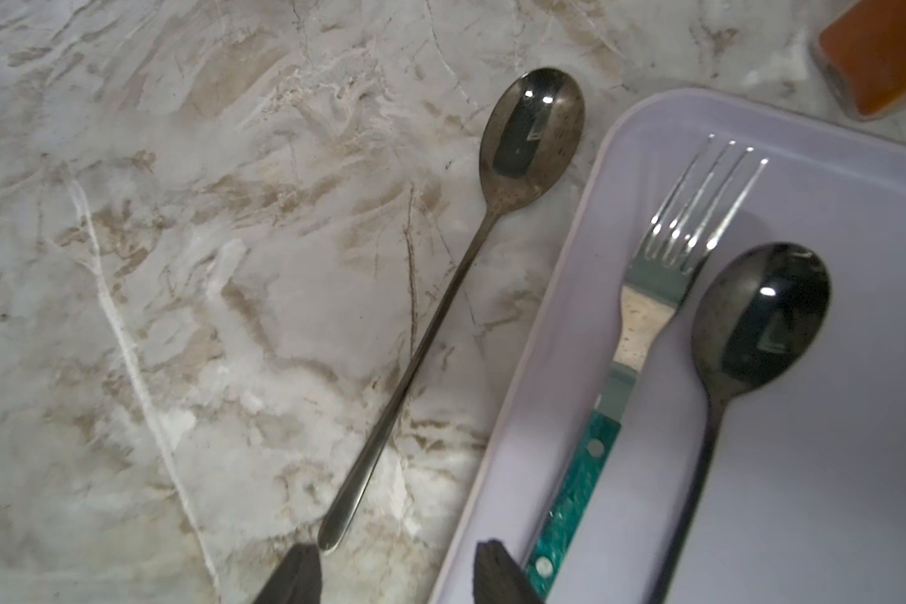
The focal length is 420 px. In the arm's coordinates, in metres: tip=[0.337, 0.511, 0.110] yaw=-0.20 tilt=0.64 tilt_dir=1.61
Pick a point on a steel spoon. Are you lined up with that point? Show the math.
Steel spoon: pixel (531, 137)
Spot straight below the gripper: (436, 487)
Gap right in the image ≈ 0.041 m
Gap up in the image ≈ 0.133 m
Image right, in the arm's axes = (cos(yaw), sin(yaw)) = (cos(-0.20), sin(-0.20)) = (0.980, -0.199)
Image up, in the arm's axes = (-sin(yaw), cos(yaw)) = (0.199, 0.980)
Move = gap right × image right + gap up × image up = 0.041 × (0.980, -0.199) + 0.133 × (0.199, 0.980) = (0.067, 0.122) m
New position = tip + move = (0.337, 0.511) + (0.067, 0.122) = (0.404, 0.633) m
Distance to move = √(0.067² + 0.122²) = 0.139 m
Lined up (within 0.02 m)? 0.139 ≥ 0.02, so no
